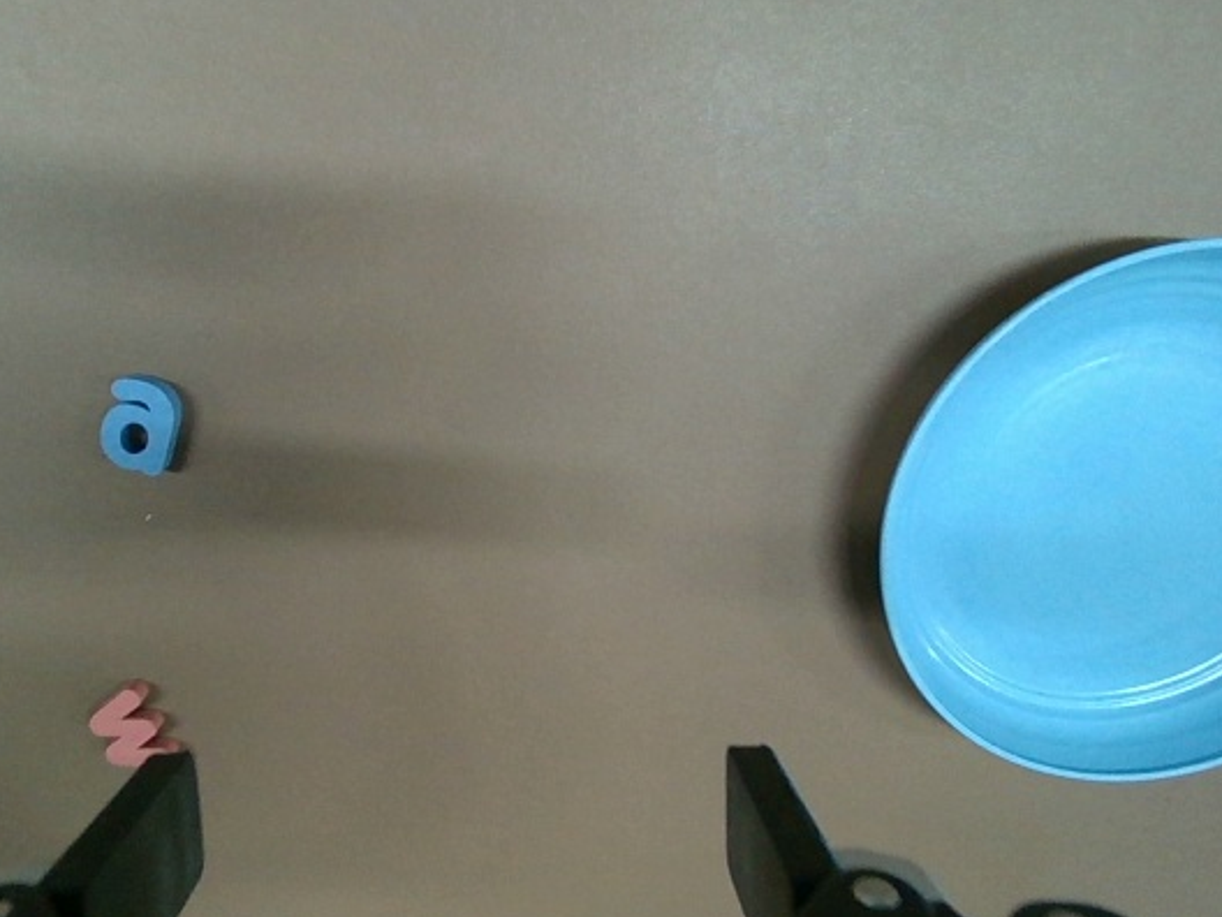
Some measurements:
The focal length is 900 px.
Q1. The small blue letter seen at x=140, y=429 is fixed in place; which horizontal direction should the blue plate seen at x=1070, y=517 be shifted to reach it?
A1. left

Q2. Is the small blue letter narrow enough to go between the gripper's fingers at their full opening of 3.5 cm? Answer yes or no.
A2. yes

